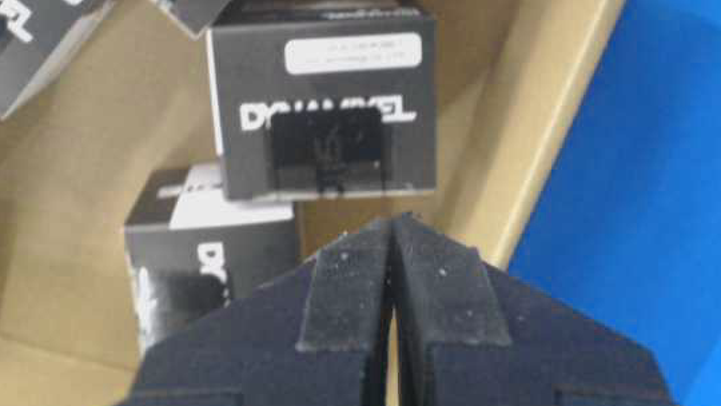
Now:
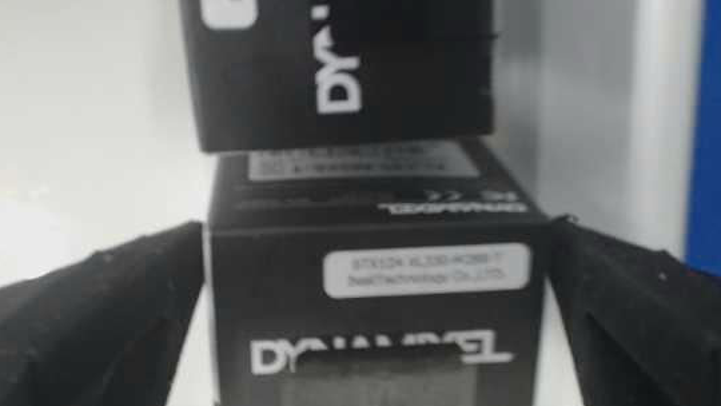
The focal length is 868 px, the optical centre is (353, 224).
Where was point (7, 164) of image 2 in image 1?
out of view
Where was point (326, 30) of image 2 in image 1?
out of view
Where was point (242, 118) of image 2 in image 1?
out of view
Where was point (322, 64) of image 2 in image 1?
out of view
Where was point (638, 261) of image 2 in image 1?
on the gripper
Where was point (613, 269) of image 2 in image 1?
on the gripper
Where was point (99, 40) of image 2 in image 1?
out of view
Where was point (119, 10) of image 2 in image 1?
out of view
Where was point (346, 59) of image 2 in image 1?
out of view
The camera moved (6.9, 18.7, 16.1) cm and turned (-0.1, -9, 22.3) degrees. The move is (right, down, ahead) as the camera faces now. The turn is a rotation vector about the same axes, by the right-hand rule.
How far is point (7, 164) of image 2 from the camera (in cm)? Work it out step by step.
Same point in image 1: out of view, so can't triangulate
Depth by eye ≈ 19.5 cm
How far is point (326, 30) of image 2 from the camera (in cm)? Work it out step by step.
Same point in image 1: out of view, so can't triangulate
Depth by eye ≈ 13.6 cm
